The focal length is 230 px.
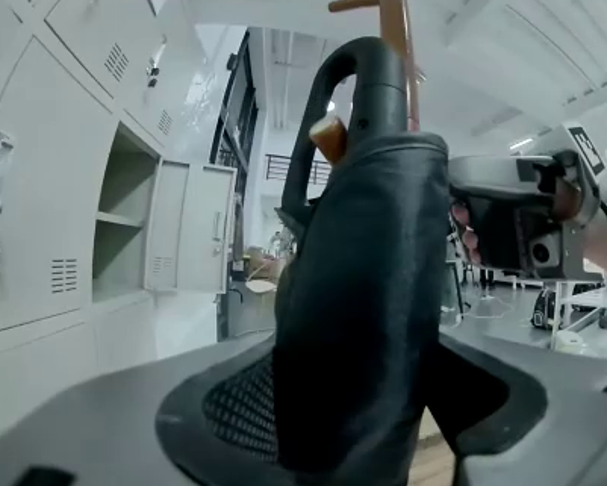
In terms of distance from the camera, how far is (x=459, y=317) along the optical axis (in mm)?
2469

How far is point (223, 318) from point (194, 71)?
1891mm

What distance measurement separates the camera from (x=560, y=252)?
0.367 ft

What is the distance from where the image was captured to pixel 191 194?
734mm

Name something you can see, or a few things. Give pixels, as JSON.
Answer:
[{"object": "black folded umbrella", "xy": [361, 274]}]

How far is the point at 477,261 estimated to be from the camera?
164 mm

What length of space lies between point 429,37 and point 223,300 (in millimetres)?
2833

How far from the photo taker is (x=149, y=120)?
56.4 cm

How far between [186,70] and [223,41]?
6.119ft

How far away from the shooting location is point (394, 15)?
148 millimetres

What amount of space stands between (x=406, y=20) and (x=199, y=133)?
1139 millimetres

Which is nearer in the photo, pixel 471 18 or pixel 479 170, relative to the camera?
pixel 479 170

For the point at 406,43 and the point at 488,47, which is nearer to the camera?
the point at 406,43

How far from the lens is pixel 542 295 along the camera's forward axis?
64.12 inches

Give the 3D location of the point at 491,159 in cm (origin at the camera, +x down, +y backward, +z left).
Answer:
(-5.8, -12.1, -13.1)

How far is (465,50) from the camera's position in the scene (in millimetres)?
1170

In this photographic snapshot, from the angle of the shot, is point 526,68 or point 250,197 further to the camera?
point 250,197

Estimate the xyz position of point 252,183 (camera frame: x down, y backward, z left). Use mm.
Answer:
(-1470, -5701, 1326)
